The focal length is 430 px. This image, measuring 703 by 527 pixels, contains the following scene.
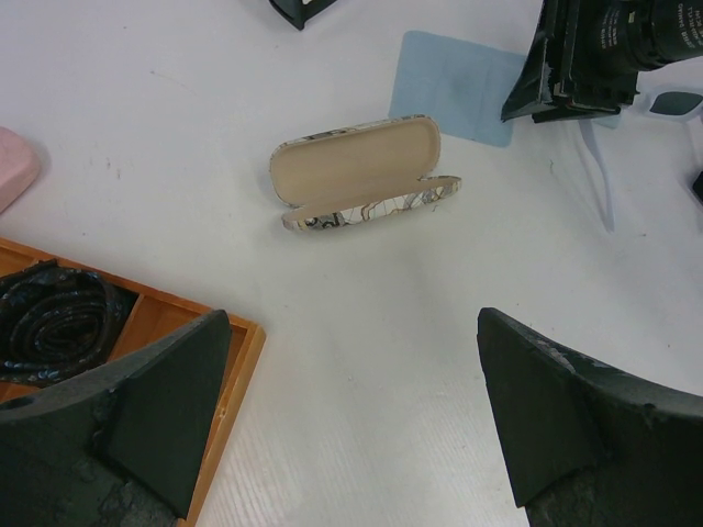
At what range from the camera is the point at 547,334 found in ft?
1.229

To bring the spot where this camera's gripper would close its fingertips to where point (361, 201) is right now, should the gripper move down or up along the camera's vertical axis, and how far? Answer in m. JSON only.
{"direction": "up", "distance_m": 0.070}

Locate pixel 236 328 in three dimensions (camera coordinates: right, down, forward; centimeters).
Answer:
(-9.2, 5.0, 32.3)

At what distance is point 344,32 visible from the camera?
475 millimetres

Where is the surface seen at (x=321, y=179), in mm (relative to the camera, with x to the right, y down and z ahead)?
(-33, -75, 385)

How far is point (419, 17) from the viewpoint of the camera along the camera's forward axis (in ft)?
1.614

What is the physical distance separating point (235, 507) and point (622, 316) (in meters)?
0.362

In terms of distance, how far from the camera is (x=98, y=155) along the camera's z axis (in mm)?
397

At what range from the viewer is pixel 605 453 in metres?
0.072

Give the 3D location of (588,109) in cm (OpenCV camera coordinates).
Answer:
(19.6, -13.1, 36.2)

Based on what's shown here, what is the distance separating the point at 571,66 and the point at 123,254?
401 millimetres

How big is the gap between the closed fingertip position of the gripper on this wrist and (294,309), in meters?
0.221

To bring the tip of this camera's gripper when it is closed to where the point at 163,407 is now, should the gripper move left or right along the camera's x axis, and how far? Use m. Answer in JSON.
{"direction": "left", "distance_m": 0.042}

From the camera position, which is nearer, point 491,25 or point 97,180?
point 97,180

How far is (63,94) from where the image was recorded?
417mm

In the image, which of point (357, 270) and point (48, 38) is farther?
point (48, 38)

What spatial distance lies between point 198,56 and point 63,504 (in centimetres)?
47.3

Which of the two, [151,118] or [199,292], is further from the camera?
[151,118]

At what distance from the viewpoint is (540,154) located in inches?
17.32

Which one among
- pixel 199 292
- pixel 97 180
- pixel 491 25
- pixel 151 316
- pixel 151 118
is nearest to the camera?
pixel 151 316

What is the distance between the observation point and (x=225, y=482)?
12.36 inches

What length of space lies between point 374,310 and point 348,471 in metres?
0.128

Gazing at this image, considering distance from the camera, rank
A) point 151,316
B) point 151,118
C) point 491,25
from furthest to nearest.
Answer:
1. point 491,25
2. point 151,118
3. point 151,316

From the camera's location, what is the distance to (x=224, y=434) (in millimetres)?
306

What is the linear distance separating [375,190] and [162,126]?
21.8 centimetres

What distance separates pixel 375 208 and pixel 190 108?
22.6 cm

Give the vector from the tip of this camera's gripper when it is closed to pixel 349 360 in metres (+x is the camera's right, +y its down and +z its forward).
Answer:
(-0.005, 0.061, 0.203)
